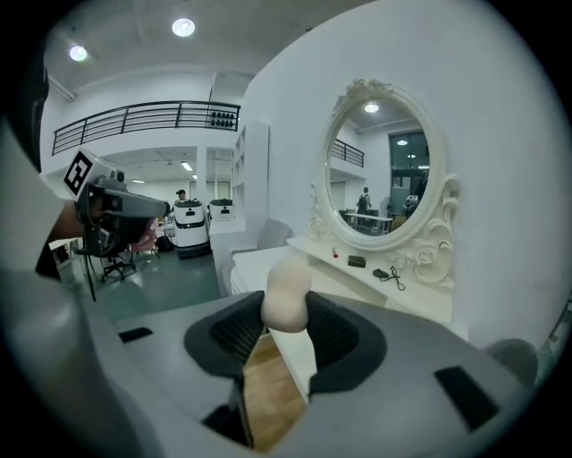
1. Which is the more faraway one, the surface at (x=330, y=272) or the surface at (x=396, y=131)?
surface at (x=330, y=272)
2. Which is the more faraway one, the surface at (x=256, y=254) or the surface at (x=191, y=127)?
surface at (x=191, y=127)
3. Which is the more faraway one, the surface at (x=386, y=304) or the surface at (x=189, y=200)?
surface at (x=189, y=200)
